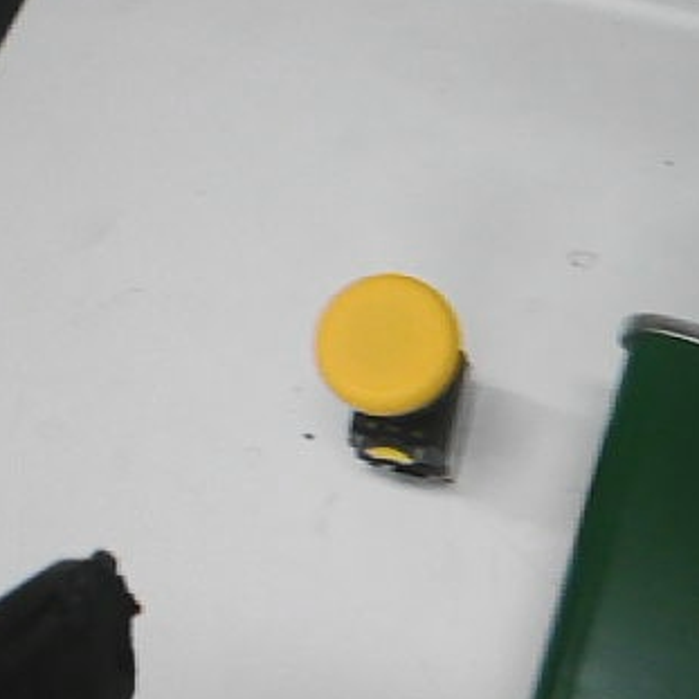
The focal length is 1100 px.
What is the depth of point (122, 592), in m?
0.112
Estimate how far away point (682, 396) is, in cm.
27.5
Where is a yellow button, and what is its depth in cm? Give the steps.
Location: (387, 340)
Edge pixels: (318, 345), (459, 345)
Apparent size = 459 − 318 = 141 px
Real size ≈ 3.6 cm
Depth = focal length × real size / apparent size = 1100 × 3.6 / 141 = 28.1 cm
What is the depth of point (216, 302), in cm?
36.9
